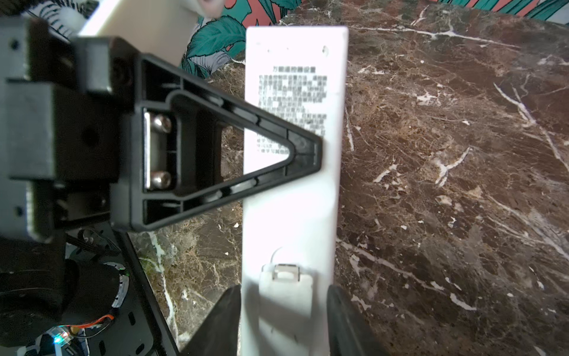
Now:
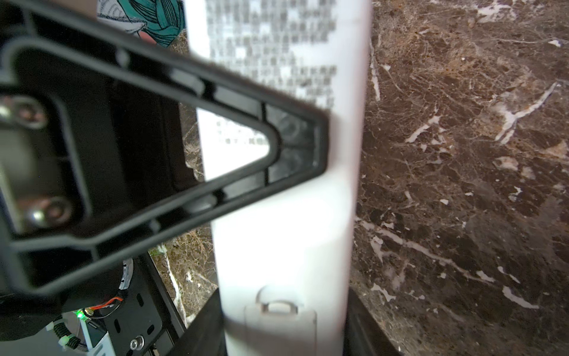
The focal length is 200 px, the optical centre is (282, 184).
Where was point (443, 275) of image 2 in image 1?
[406, 286]
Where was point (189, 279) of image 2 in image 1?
[185, 297]
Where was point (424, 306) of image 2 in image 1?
[394, 312]
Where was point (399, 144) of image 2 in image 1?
[368, 183]
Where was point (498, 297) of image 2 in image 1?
[447, 302]
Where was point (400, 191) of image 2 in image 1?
[371, 218]
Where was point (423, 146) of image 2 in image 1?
[386, 185]
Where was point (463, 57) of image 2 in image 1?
[410, 126]
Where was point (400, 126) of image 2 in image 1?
[369, 170]
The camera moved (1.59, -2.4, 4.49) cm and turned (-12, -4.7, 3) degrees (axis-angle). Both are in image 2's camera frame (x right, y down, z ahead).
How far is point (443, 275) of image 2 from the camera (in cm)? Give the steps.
Same point in image 1: (406, 286)
Lens distortion: small, but non-square pixels can throw off triangulation
Depth ≈ 16.9 cm
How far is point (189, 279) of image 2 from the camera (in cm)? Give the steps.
Same point in image 1: (185, 297)
Lens distortion: small, but non-square pixels can throw off triangulation
Depth ≈ 23.7 cm
